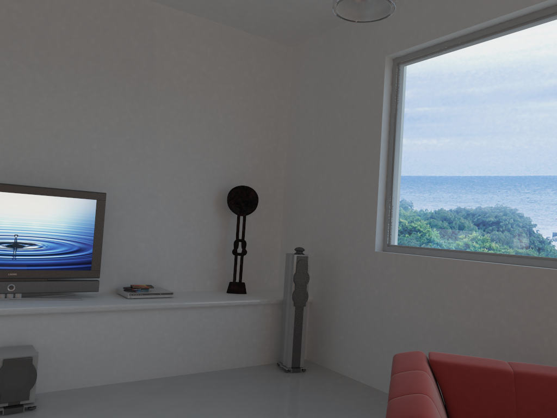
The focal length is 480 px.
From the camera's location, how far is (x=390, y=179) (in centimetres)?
443

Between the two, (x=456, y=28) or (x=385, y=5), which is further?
(x=456, y=28)

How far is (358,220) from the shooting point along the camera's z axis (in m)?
4.59

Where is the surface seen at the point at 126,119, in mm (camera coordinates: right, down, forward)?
(-1450, -853, 4600)

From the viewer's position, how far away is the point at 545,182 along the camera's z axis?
10.8 ft

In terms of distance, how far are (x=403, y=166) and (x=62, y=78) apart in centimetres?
314

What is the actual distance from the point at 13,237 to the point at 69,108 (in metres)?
1.24

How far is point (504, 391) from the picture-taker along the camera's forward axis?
7.55 feet

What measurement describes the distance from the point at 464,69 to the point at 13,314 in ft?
12.9

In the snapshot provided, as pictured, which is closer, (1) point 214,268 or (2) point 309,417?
(2) point 309,417

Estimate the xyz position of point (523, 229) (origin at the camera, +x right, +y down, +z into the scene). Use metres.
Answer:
(1.73, 0.15, 3.41)

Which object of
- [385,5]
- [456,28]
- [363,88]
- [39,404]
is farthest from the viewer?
[363,88]

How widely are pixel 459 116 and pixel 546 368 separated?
7.08 feet

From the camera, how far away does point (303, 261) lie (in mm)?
4611

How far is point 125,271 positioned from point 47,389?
125cm

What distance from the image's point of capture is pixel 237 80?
17.4 ft

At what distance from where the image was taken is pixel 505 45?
11.9 ft

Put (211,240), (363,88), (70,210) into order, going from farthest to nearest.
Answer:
(211,240)
(363,88)
(70,210)

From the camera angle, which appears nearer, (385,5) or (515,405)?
(515,405)

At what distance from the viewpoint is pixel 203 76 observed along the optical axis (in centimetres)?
505

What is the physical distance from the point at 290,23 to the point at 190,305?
3.04 m

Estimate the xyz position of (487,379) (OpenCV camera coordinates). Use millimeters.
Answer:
(1017, 827, 2347)

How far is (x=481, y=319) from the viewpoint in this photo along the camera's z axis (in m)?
3.48
